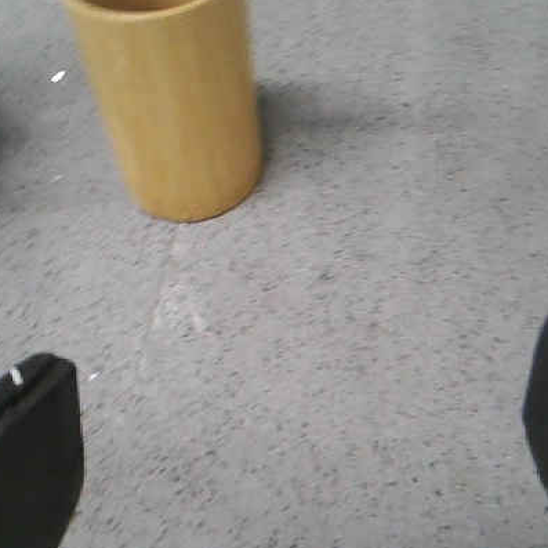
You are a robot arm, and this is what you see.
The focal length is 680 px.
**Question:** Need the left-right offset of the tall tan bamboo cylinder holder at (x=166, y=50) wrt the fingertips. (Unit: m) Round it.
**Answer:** Left 0.05 m.

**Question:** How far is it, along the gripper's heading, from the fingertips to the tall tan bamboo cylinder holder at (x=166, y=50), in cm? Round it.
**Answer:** Approximately 19 cm.

